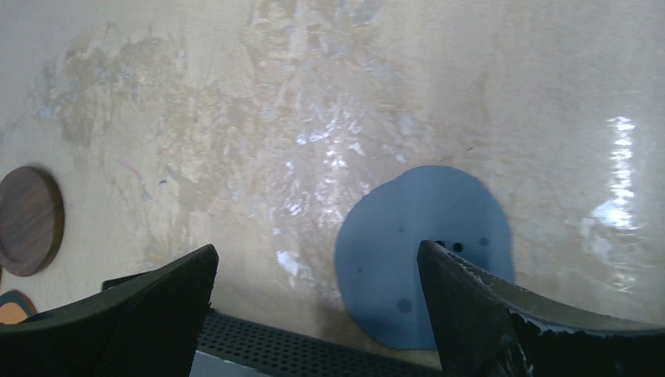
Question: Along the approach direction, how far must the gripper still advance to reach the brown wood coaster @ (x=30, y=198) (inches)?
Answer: around 4 in

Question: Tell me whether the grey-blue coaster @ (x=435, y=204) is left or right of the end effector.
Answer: right

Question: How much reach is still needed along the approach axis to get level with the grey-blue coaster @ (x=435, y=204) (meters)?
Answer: around 0.02 m

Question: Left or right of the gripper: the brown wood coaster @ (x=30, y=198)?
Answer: left

